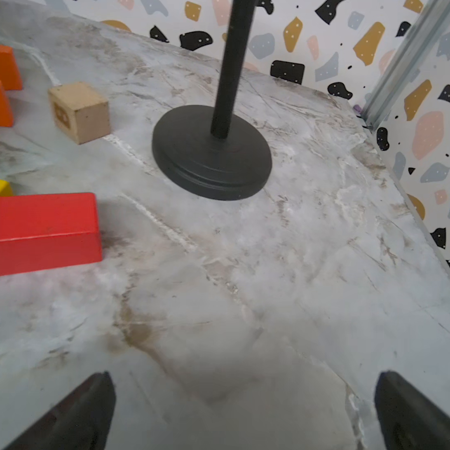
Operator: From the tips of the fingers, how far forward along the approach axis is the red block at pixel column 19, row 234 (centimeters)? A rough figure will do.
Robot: 6
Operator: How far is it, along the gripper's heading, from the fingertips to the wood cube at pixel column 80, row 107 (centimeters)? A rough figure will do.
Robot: 16
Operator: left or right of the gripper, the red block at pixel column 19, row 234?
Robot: left
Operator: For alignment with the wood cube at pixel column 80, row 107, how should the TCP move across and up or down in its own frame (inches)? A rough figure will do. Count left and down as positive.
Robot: [5, -3]
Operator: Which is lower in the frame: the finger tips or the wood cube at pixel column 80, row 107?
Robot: the finger tips
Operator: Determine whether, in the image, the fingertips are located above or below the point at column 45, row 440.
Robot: above
